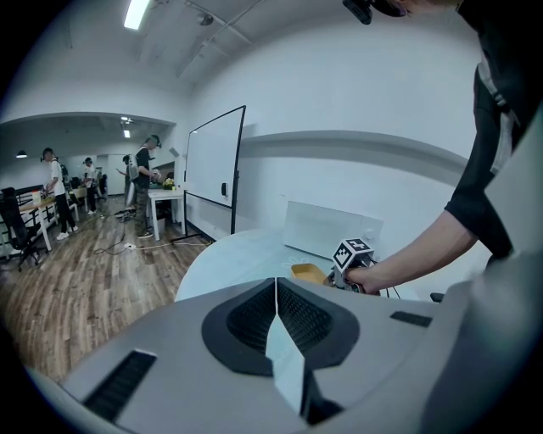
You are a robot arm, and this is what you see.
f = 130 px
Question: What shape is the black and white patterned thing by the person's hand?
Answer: It's roughly a cube with flat, patterned faces.

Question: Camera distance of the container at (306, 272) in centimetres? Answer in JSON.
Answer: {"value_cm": 47.8}

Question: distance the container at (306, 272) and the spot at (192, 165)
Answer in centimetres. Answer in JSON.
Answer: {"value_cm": 180.0}

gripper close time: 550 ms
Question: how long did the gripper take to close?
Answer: The gripper took 550 ms to close.

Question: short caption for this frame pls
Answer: Gripper view of a workspace with people

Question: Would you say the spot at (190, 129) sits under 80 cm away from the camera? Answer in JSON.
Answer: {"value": false}

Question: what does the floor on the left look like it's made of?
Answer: wood or wood-look planks

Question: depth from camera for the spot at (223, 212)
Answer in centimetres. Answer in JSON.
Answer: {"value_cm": 163.0}

